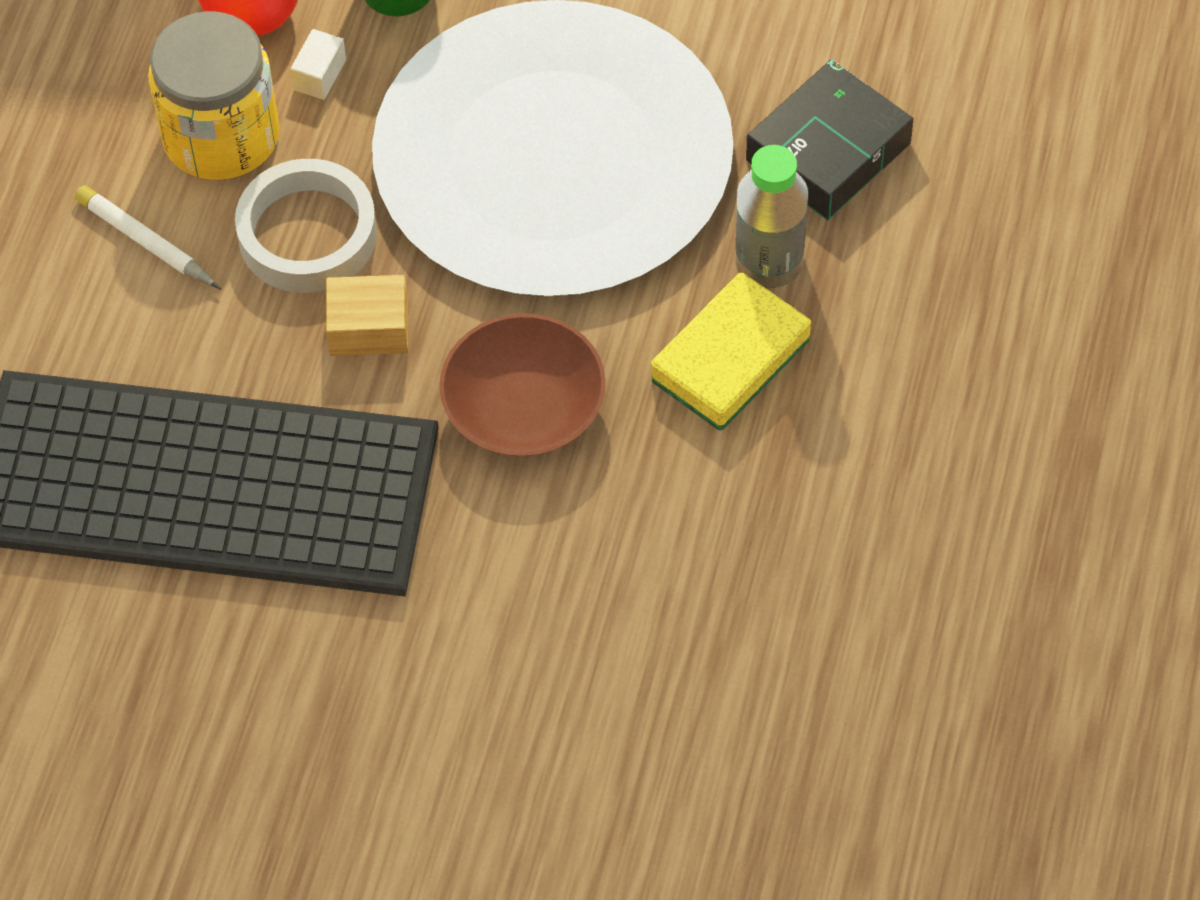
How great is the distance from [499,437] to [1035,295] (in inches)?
15.20

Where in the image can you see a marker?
[142,235]

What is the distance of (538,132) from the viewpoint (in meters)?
2.376

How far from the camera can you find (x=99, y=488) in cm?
222.3

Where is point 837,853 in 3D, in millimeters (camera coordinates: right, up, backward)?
(149, -254, -2097)

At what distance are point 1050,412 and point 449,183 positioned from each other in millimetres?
453

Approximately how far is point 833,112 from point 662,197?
0.442 feet

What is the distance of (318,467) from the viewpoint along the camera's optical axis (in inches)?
87.60

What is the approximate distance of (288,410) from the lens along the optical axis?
2251 millimetres

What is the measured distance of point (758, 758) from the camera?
2.131 m

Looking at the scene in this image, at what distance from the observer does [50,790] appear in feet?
6.981

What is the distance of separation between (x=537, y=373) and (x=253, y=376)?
19.5 centimetres

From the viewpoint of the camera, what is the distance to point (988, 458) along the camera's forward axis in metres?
2.240

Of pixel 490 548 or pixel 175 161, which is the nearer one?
pixel 490 548

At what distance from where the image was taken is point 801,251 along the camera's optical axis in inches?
90.31

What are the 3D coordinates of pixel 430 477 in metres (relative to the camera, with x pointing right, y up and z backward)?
(-0.114, -0.018, -2.239)

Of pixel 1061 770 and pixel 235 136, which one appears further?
pixel 235 136
